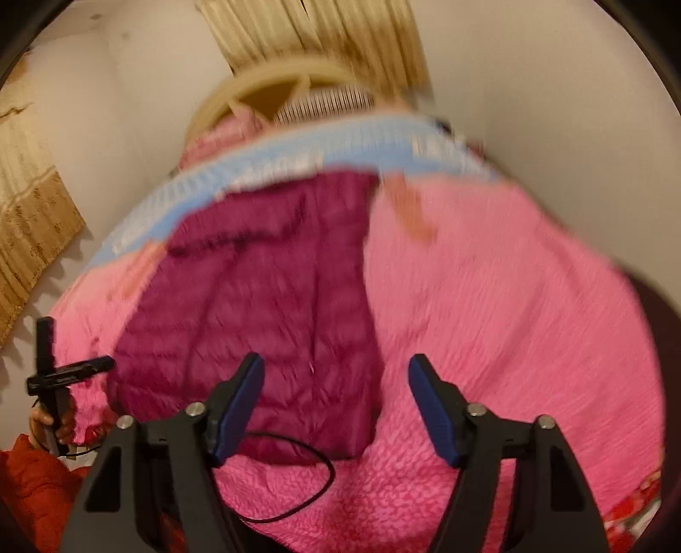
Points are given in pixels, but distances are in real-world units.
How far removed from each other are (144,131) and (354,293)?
2700 mm

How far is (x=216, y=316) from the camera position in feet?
1.072

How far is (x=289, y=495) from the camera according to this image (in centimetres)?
21.3

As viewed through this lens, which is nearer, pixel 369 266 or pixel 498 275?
pixel 498 275

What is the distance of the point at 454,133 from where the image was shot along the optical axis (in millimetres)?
1657

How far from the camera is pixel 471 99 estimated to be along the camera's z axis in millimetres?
1410

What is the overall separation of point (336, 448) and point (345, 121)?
1452 millimetres

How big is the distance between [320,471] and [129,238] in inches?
41.21

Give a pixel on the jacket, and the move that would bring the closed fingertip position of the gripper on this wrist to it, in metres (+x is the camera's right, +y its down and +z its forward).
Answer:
(264, 297), offset (-0.088, -0.025, 0.195)

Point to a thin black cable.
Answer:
(331, 474)

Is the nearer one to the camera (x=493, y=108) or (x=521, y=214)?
(x=521, y=214)

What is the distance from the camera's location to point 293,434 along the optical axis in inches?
9.04

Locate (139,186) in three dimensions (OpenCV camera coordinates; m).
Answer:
(-1.896, -1.006, 1.883)

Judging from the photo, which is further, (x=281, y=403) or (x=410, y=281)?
(x=410, y=281)

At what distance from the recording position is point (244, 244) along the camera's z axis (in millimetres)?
439

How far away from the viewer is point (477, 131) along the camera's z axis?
159.4 cm

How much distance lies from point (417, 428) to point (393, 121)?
126.7cm

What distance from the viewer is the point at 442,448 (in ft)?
0.225

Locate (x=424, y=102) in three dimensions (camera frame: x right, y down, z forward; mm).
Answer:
(695, -1427, 1520)
